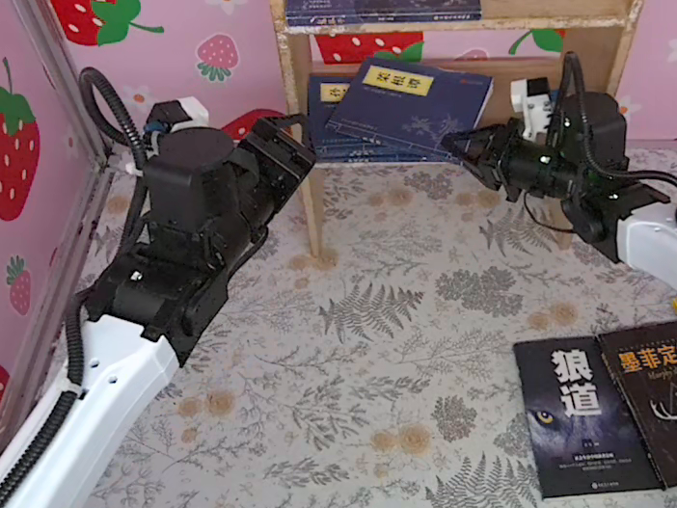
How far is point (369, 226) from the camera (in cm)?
113.6
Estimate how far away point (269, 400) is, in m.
0.945
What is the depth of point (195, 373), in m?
0.967
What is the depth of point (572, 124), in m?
0.727
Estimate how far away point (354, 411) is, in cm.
93.2
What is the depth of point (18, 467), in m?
0.431
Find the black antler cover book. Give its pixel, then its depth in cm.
(659, 371), 94.6 cm
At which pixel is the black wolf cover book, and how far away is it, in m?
(584, 441), 0.886 m
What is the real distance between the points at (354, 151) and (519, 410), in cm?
40.4
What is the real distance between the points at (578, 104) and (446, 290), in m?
0.431
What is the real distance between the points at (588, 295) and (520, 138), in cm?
33.8
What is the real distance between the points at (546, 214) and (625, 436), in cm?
38.2
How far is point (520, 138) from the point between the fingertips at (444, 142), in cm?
10.2
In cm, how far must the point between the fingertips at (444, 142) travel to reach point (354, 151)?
11.7
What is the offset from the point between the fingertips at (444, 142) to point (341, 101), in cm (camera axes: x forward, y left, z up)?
5.9, 13.3, 6.0
